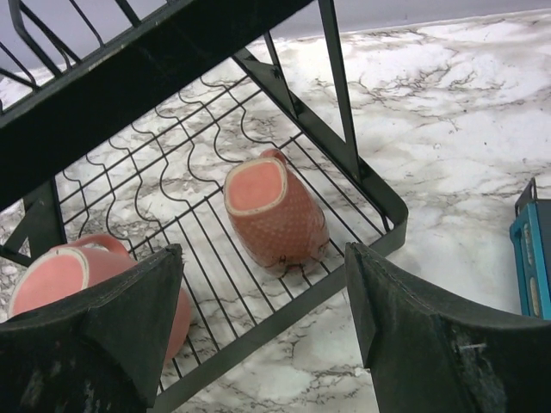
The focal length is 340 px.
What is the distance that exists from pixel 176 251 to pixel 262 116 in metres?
0.296

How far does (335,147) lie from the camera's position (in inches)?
11.52

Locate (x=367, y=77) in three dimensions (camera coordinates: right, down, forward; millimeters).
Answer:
(104, -153, 391)

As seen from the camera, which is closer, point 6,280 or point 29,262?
point 29,262

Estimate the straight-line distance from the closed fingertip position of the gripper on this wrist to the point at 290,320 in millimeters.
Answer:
118

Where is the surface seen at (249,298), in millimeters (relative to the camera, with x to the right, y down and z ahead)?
(-26, 80, 302)

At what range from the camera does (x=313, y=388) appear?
25.4cm

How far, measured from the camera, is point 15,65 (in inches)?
26.42

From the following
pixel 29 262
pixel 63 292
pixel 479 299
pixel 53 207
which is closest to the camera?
pixel 63 292

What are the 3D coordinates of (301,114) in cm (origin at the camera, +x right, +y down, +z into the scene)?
(2.2, -8.9, 31.8)

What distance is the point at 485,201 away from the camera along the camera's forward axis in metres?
0.285

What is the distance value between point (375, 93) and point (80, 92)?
351 millimetres

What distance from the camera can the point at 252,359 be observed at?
27.6cm

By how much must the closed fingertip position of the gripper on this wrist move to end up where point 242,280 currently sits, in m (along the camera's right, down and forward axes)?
(-0.027, 0.046, 0.163)

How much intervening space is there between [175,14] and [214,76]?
1.379 feet

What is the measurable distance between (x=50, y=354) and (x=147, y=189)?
361 millimetres

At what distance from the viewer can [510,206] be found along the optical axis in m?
0.277

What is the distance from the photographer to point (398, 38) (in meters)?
0.409

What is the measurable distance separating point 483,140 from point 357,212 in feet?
0.445

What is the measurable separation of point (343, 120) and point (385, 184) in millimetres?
58

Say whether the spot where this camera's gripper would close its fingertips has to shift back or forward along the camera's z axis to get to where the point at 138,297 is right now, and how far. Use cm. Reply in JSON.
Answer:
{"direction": "back", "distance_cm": 4.7}

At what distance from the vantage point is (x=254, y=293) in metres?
0.302

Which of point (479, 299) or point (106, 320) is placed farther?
point (479, 299)

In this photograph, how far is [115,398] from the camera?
0.087 m

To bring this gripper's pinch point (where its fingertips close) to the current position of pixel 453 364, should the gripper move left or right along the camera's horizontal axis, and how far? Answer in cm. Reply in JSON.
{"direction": "right", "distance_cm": 3.7}

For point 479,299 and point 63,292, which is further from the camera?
point 479,299

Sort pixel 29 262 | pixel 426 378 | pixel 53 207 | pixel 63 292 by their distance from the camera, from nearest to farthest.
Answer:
1. pixel 426 378
2. pixel 63 292
3. pixel 29 262
4. pixel 53 207
